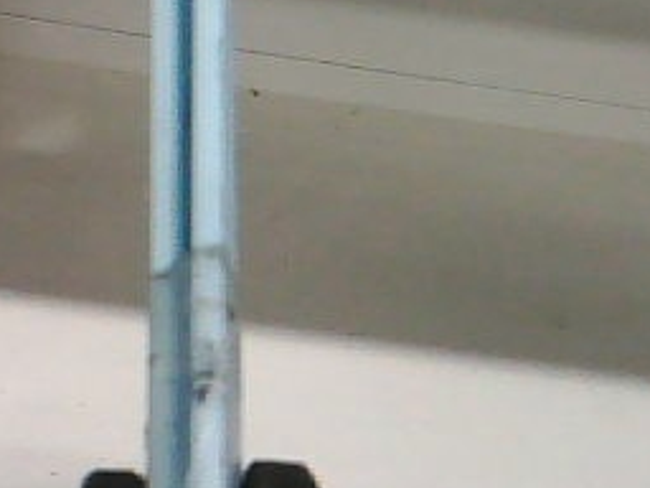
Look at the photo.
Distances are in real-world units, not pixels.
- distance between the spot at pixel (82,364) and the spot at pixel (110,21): 23.8 cm
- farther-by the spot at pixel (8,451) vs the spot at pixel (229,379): 24.5 cm
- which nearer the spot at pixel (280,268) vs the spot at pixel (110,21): The spot at pixel (280,268)
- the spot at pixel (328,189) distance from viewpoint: 53.0 cm
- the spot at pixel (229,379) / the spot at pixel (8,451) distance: 26.3 cm
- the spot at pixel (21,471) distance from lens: 35.0 cm
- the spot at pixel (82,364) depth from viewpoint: 39.6 cm
